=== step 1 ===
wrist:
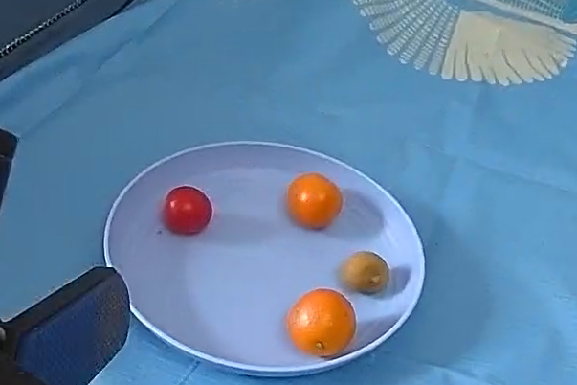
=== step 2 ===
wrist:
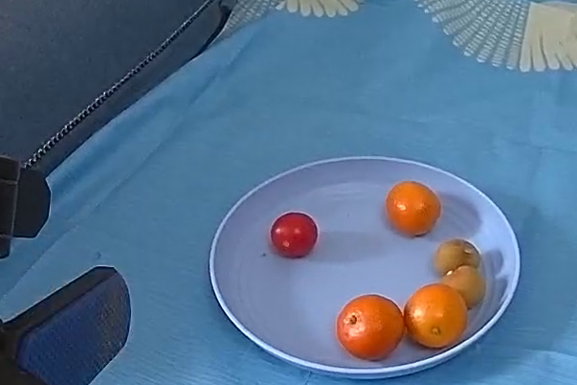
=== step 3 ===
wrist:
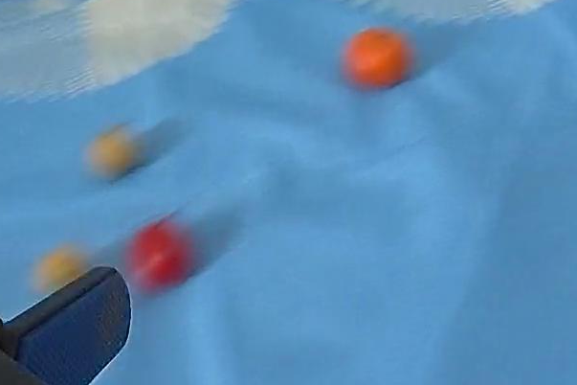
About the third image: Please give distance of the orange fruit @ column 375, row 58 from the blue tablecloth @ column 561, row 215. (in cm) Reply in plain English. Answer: Around 14.3 centimetres.
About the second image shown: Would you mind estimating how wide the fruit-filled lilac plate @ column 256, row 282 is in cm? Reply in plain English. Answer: Probably around 19.3 centimetres.
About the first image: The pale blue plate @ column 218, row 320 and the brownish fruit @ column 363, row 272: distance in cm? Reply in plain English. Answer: About 9.1 centimetres.
